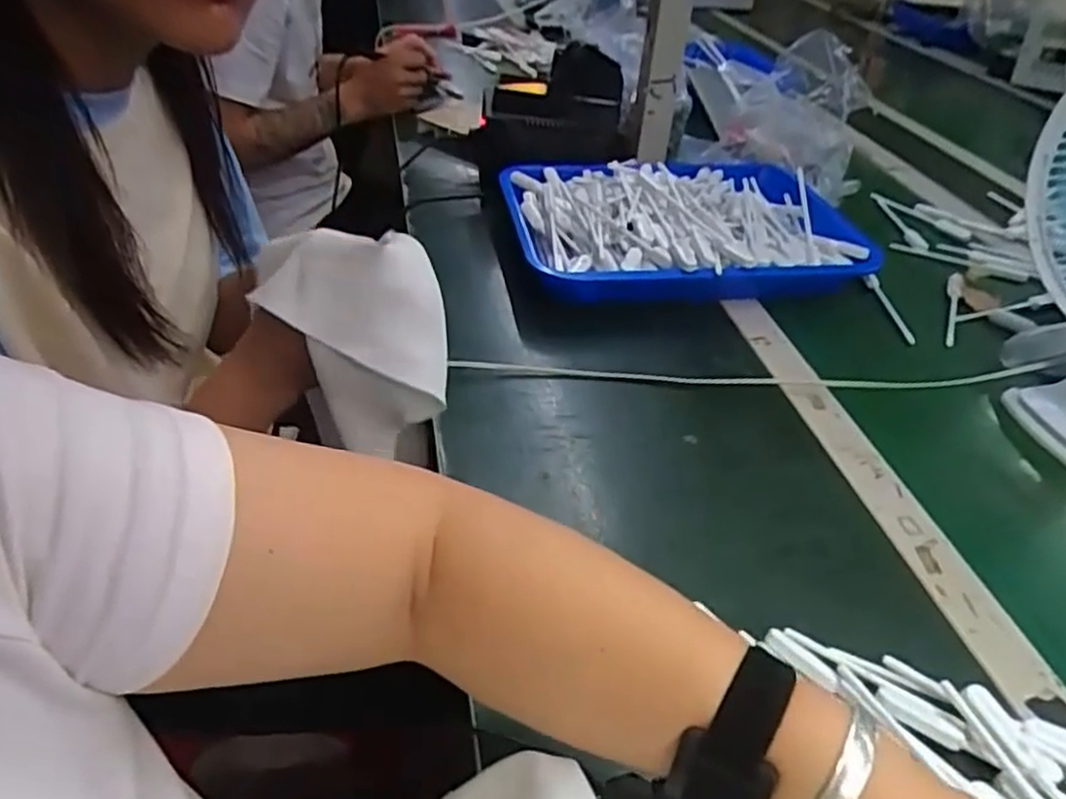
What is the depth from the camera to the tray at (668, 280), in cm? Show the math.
Edges: (518, 249), (876, 244)
Real span across the view ≈ 38.3 cm
Span in pixels = √((876 - 518)² + (249 - 244)²) = 358 px
Focal length ≈ 730 px
Distance = focal length · real span / span in pixels = 730 · 38.3 / 358 = 78.1 cm
